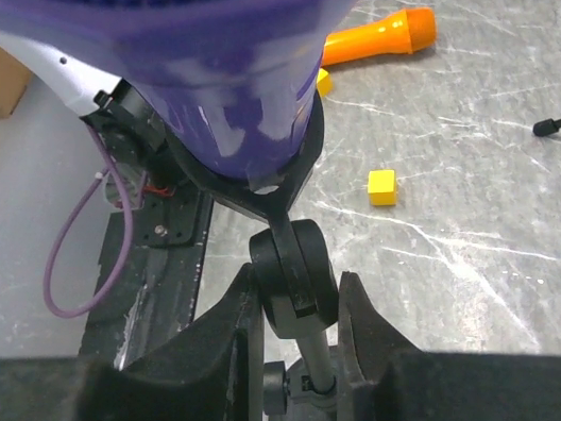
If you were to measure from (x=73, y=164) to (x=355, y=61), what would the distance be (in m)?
0.39

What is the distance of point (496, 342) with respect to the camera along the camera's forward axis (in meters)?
0.36

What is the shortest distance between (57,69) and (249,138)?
369 millimetres

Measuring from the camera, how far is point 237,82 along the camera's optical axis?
0.07 metres

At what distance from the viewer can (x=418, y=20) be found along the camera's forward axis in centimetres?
50.8

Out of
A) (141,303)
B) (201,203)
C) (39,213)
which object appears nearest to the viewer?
(141,303)

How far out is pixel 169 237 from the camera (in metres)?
0.51

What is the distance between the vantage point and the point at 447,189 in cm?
44.1

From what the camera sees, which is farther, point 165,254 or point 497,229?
point 165,254

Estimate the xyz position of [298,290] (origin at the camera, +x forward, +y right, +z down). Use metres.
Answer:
(0.124, 0.005, 0.022)

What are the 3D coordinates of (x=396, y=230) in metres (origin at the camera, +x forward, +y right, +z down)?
(0.438, 0.113, 0.019)

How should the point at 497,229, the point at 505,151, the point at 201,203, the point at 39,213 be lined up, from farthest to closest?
1. the point at 39,213
2. the point at 201,203
3. the point at 505,151
4. the point at 497,229

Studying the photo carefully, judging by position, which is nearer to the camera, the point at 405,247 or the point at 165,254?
the point at 405,247

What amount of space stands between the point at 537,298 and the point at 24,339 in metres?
0.51

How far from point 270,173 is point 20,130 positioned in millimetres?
704

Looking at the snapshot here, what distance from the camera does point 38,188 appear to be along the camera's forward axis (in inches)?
24.56

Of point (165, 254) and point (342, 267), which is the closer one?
point (342, 267)

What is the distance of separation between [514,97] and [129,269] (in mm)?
451

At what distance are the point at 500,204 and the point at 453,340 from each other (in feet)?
0.45

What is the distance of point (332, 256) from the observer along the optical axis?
0.45 meters

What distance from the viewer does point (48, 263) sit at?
21.75 inches

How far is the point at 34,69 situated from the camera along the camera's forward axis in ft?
1.34

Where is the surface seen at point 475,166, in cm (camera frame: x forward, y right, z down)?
(44.3, 19.4, -4.4)
